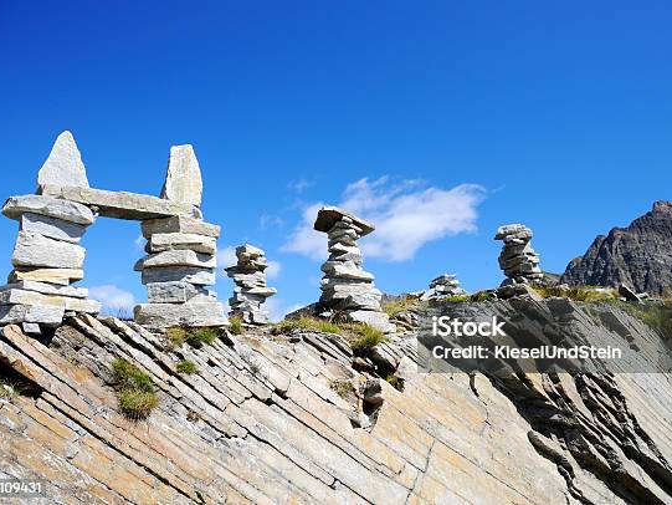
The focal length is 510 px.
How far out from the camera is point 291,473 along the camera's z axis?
29.2 ft

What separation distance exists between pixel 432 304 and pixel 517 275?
7.04m

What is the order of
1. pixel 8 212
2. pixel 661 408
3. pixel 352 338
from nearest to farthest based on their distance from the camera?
1. pixel 8 212
2. pixel 352 338
3. pixel 661 408

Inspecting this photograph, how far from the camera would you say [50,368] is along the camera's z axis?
8128mm

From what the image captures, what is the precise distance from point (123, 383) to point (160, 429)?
1.00m

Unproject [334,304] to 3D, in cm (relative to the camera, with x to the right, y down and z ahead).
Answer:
(-3, 168, 1643)

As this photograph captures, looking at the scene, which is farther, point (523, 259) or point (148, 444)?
point (523, 259)

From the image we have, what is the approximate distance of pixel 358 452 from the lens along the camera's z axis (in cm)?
997

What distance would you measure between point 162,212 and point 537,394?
11435 millimetres

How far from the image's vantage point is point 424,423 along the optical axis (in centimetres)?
1166

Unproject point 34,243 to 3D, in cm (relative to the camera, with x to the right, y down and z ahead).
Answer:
(-530, -16, 904)

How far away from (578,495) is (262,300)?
13.8 m

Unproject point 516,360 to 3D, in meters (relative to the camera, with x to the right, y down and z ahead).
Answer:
(5.54, 3.31, 15.42)

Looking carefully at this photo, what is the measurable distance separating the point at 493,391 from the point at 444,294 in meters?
15.4

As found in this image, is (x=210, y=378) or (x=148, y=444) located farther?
(x=210, y=378)

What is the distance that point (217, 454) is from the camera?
8.48 m

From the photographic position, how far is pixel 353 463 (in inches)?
383

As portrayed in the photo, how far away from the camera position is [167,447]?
8.14 meters

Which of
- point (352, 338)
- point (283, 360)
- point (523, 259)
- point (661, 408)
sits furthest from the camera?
point (523, 259)

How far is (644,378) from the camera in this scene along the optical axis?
1761 centimetres

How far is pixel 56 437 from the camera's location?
7.36 metres

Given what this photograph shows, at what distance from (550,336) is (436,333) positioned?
13.6 ft

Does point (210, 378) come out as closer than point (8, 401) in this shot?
No
